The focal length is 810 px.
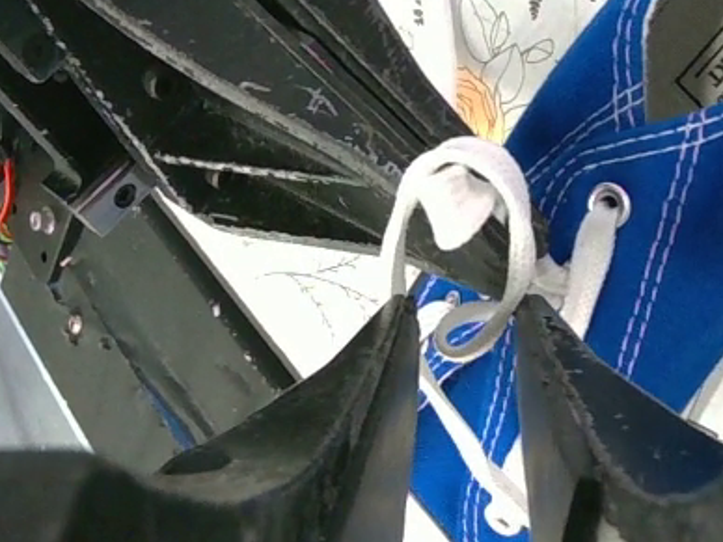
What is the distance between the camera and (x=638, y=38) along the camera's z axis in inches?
5.75

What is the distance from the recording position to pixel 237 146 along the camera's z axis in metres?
0.170

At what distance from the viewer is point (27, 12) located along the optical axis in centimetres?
14.4

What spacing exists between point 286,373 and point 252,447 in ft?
0.822

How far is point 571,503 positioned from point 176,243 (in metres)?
0.308

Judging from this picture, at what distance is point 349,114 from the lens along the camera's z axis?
144 millimetres

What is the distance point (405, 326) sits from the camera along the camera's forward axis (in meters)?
0.129

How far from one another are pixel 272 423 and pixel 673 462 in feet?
0.140

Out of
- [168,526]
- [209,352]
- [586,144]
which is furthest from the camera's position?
[209,352]

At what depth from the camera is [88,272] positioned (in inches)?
16.34

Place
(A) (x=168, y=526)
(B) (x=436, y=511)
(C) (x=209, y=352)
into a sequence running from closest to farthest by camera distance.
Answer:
(A) (x=168, y=526) → (B) (x=436, y=511) → (C) (x=209, y=352)

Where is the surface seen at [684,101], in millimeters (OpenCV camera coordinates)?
(78, -41, 184)

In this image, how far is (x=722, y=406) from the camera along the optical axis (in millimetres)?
199

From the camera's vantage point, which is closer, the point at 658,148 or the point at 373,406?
the point at 373,406

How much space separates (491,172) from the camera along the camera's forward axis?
0.141 metres

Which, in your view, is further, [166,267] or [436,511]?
[166,267]

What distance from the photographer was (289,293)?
315mm

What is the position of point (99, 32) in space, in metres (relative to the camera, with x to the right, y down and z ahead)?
(-0.047, -0.044, 0.152)

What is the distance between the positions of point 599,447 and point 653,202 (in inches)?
3.37

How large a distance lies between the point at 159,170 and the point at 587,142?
0.297 ft

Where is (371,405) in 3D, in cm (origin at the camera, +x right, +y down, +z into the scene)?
(0.2, 1.6, 9.7)

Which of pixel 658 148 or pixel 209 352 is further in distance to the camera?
pixel 209 352

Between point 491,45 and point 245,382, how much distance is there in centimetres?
17.3
